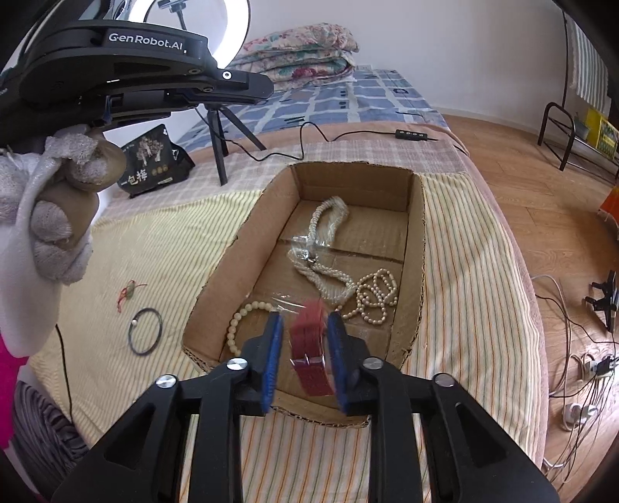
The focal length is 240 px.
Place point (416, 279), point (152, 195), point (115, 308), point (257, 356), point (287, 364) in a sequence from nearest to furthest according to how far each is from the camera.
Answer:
point (257, 356) → point (416, 279) → point (287, 364) → point (115, 308) → point (152, 195)

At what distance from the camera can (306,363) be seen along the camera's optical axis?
97 mm

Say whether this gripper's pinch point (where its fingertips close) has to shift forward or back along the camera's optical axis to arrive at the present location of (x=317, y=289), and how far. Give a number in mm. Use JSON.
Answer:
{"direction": "forward", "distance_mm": 115}

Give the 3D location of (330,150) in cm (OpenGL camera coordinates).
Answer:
(5.1, 20.6, -42.5)

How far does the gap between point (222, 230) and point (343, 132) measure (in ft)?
1.11

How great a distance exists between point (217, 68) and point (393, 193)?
0.790 ft

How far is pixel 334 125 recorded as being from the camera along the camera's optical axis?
0.50 meters

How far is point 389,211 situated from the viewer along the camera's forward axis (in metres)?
0.29

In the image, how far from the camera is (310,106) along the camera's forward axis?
69.3cm

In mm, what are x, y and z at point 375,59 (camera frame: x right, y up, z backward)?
(438, 1235, -1051)

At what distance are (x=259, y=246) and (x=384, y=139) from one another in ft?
1.15

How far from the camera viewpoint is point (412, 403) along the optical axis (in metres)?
0.06

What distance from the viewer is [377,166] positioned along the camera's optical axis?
0.841 feet

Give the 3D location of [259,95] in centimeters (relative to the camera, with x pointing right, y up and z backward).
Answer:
(-2.9, 10.4, -12.6)

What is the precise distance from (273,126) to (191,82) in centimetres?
61.2

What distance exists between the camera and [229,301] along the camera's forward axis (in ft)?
0.75

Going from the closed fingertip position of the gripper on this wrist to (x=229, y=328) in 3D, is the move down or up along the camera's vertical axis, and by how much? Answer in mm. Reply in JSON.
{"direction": "down", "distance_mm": 35}

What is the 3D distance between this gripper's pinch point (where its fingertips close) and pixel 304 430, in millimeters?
117

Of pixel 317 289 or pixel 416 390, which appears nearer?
pixel 416 390

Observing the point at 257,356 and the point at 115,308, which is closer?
the point at 257,356

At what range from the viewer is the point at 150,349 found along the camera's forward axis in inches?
9.48

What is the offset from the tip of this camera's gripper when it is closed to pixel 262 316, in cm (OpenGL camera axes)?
(-4.4, -2.3, -10.6)

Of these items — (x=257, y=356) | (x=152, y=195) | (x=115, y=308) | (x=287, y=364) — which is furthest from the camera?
(x=152, y=195)

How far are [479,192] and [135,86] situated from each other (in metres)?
0.40

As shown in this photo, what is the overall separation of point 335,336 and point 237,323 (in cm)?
16.4

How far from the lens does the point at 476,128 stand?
105.0 cm
